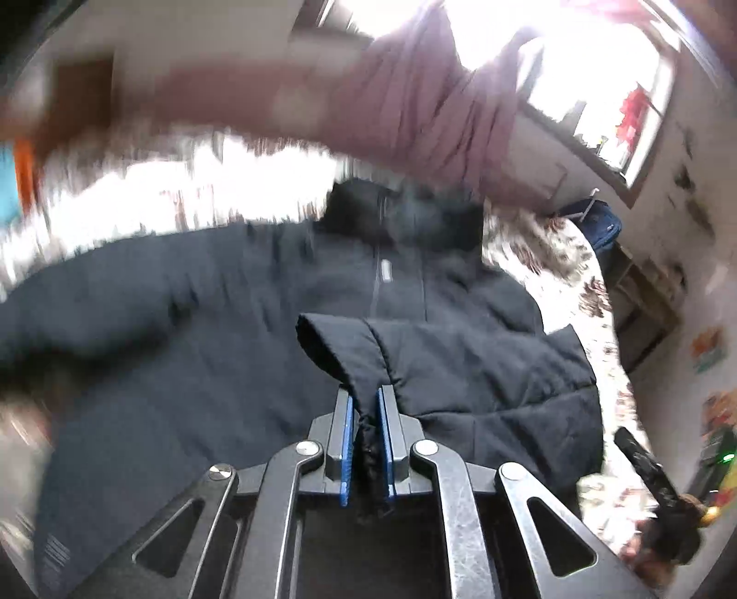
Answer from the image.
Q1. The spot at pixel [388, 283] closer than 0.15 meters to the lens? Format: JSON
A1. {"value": false}

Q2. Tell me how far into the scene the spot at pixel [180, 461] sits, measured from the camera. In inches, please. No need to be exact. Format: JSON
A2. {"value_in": 6}

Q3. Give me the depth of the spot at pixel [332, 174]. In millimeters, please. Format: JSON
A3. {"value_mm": 631}

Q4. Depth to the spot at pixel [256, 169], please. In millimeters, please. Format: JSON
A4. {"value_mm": 537}

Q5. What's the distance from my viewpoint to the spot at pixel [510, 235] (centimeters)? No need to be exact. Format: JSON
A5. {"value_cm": 86}

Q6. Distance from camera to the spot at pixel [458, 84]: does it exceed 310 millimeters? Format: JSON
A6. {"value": true}

